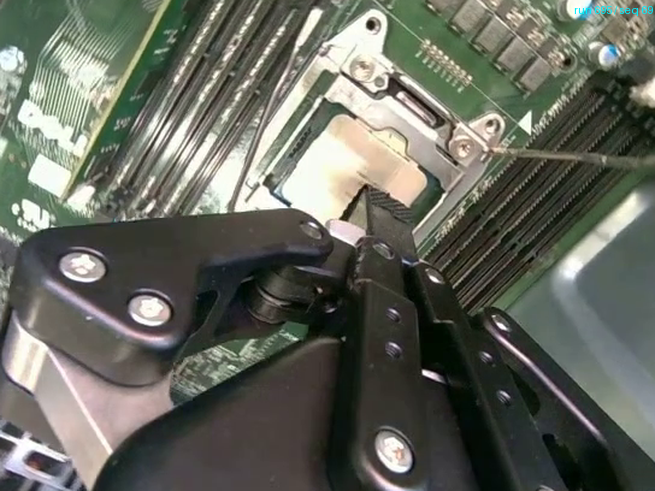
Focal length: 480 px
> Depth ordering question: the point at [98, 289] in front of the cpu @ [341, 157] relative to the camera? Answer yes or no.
Yes
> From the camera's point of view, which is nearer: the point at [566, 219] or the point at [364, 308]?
The point at [364, 308]
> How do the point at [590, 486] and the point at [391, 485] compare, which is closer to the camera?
The point at [391, 485]
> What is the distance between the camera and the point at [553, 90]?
6.7 in
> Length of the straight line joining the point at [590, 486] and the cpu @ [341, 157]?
4.9 in
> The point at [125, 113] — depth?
6.2 in
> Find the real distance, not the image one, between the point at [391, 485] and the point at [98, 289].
1.9 in
